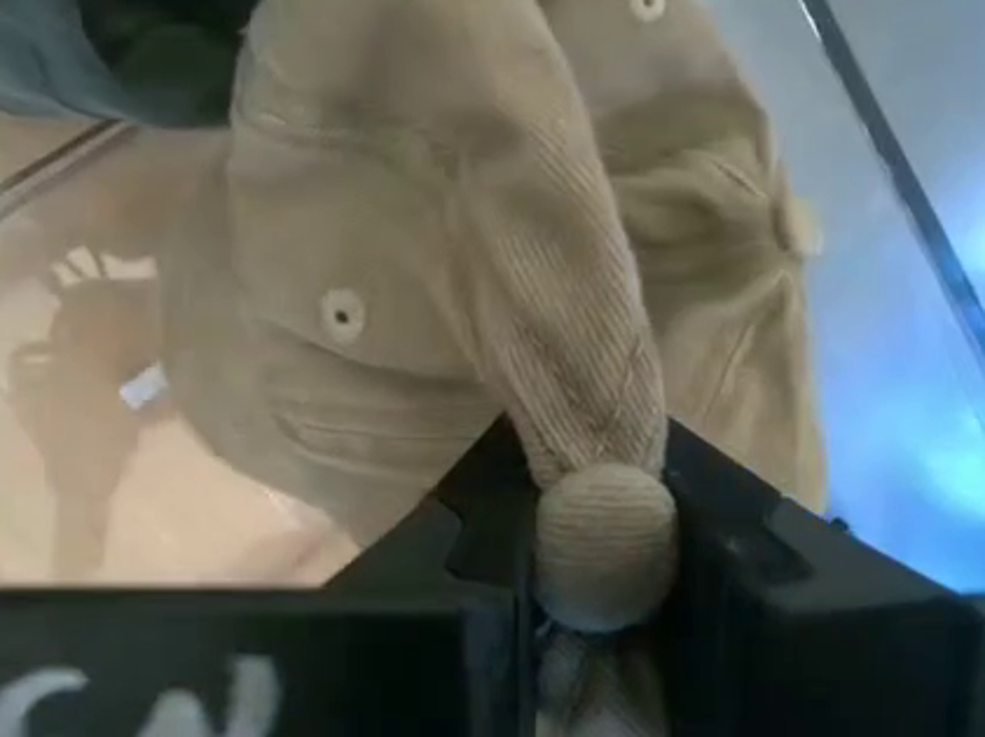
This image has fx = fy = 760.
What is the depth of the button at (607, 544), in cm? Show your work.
True span ≈ 1.7 cm
Endpoints: (607, 464), (607, 630)
Span in the image = 630 - 464 = 166 px
Distance from the camera = focal length · true span / span in the image = 760 · 1.7 / 166 = 7.8 cm
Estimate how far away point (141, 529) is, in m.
0.277
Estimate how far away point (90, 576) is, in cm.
27.0
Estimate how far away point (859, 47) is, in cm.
174.5
